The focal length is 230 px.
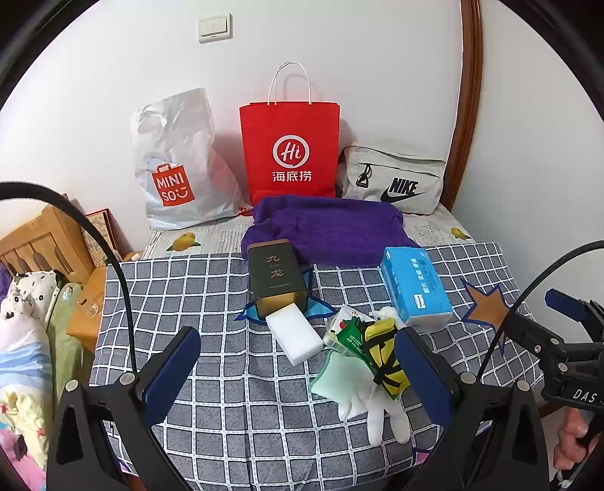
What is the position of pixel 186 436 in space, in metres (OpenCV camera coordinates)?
(-0.147, 0.231, 0.216)

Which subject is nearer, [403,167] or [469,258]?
[469,258]

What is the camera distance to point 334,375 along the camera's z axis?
28.0 cm

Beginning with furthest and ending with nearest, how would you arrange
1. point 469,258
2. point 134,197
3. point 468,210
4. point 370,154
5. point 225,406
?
point 468,210
point 134,197
point 370,154
point 469,258
point 225,406

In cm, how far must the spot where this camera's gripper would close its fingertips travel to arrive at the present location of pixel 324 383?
19.2

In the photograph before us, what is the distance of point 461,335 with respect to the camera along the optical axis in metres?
0.31

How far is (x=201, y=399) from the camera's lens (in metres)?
0.26

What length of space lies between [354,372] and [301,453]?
0.13 metres

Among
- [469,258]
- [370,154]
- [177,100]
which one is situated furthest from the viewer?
[370,154]

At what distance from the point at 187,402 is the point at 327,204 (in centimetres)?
53.1

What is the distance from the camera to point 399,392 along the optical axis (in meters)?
0.25

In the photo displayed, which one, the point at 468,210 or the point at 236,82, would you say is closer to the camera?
the point at 236,82

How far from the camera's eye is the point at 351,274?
1.427 feet

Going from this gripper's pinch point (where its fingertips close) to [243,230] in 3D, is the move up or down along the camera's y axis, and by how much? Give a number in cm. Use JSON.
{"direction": "up", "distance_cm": 11.0}

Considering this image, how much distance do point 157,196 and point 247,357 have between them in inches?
16.22

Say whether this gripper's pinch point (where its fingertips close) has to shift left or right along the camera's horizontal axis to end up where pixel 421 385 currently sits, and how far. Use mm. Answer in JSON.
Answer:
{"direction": "right", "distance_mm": 51}

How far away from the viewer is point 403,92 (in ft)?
1.69

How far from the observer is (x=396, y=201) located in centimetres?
57.8

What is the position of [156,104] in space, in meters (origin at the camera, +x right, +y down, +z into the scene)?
(-0.264, -0.296, 0.298)

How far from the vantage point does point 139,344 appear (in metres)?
0.30

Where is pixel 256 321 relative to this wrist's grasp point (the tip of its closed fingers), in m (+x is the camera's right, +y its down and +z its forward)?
(-0.066, 0.061, 0.226)

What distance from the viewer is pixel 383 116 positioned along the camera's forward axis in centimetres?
57.2

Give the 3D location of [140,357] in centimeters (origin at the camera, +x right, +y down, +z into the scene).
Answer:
(-25.2, 15.3, 28.6)

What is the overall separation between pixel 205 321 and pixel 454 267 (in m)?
0.53

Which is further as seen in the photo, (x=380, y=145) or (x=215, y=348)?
(x=380, y=145)

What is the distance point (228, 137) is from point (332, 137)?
0.972 ft

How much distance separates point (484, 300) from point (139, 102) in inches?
39.92
